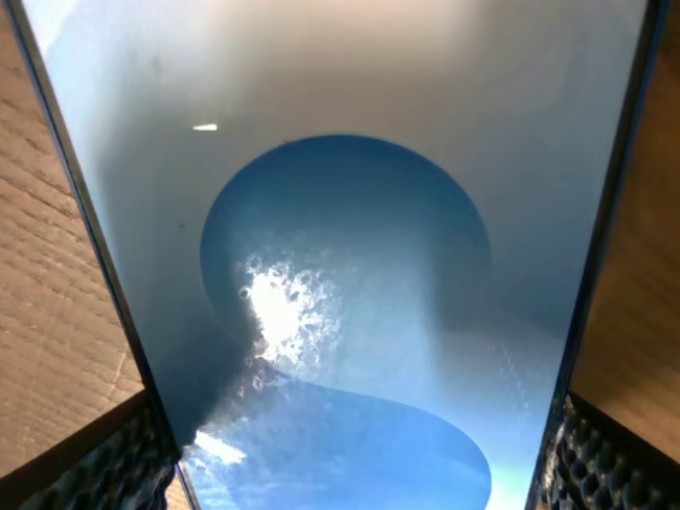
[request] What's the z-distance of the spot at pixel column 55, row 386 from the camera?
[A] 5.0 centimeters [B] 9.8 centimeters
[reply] [B] 9.8 centimeters
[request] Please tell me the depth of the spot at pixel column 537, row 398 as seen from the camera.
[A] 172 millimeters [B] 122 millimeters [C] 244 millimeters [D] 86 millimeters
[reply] [D] 86 millimeters
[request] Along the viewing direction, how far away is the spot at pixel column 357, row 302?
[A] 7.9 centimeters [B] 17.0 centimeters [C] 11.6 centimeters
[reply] [A] 7.9 centimeters
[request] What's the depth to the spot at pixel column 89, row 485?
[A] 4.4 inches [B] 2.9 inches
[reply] [B] 2.9 inches
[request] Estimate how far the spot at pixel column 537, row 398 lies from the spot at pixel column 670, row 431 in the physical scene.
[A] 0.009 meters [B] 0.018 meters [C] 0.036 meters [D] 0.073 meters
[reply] [C] 0.036 meters
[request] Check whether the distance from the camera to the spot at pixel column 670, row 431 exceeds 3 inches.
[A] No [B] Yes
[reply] [B] Yes
